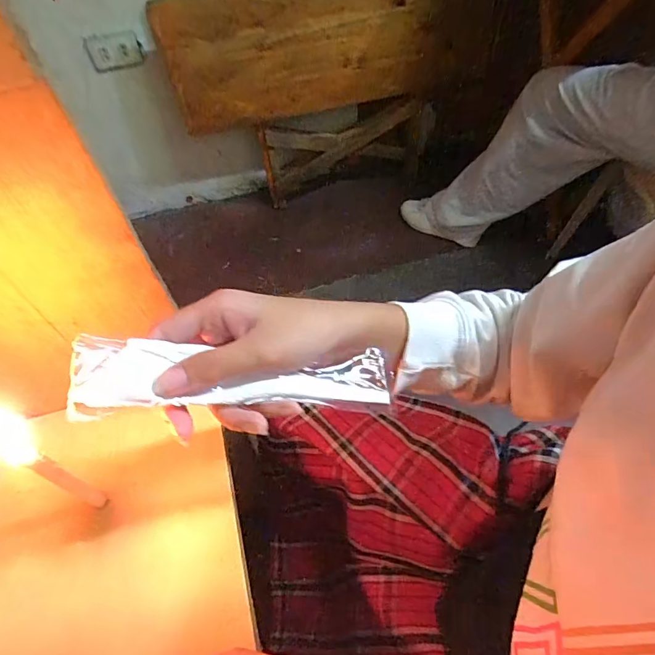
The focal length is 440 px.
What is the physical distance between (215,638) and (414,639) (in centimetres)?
21.1

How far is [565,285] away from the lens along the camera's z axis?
0.316 metres

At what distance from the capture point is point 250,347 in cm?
24.9

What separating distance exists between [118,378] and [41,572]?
10.59 inches

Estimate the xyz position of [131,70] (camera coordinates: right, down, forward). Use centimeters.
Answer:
(-51.0, -66.8, 114.1)

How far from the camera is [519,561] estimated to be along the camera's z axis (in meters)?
0.404

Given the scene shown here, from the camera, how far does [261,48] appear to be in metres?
1.127

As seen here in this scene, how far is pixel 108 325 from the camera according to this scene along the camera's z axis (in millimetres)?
387

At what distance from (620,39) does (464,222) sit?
20.22 inches

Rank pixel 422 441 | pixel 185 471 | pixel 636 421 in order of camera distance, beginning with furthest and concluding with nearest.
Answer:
1. pixel 422 441
2. pixel 185 471
3. pixel 636 421

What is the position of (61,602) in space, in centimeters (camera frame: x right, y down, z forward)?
(-22.1, 22.8, 36.5)

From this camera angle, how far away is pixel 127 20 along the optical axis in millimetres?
1109

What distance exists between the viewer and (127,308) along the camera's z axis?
14.92 inches

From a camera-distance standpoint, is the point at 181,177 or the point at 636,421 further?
the point at 181,177

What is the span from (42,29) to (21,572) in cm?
118.7

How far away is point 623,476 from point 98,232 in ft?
1.185

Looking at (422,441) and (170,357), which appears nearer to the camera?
(170,357)

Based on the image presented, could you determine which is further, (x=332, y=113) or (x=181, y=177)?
(x=181, y=177)

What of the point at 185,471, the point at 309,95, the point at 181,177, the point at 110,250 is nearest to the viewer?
the point at 110,250

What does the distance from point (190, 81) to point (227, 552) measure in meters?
1.190

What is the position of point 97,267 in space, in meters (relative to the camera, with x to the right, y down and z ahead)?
(-0.176, -0.046, 0.337)

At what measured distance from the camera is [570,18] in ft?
2.588

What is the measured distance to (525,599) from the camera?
26.7cm
